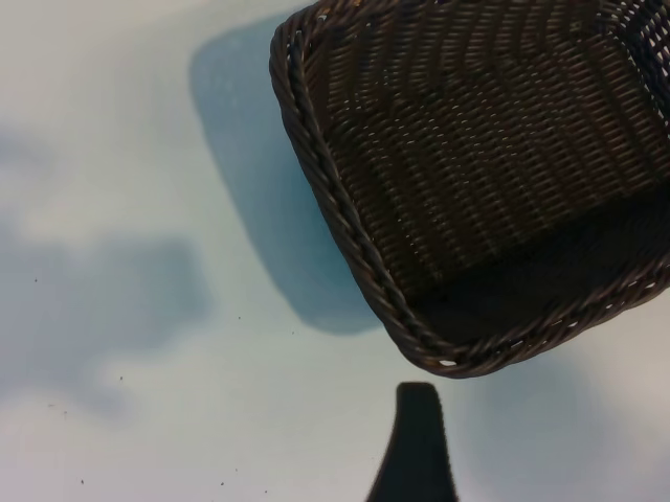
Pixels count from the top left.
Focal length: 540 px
- Need depth of the basket at x=345, y=241 from the camera. Use cm. Roughly is fine.
- ~26 centimeters
- Need depth of the spot at pixel x=215, y=206 from the camera. Use cm. Roughly is fine.
- ~34 centimeters
- Need depth of the spot at pixel x=484, y=178 from the camera. Use cm. Roughly is fine.
- ~37 centimeters
- Need depth of the spot at pixel x=246, y=218 from the camera. Use cm. Roughly is fine.
- ~35 centimeters
- Need depth of the spot at pixel x=253, y=53 from the camera. Use cm. Roughly is fine.
- ~38 centimeters
- Need depth of the spot at pixel x=552, y=464 from the camera. Use cm. Roughly is fine.
- ~34 centimeters
- Camera-to-spot at pixel x=343, y=96 range in cm? Roughly is fine.
- ~36 centimeters
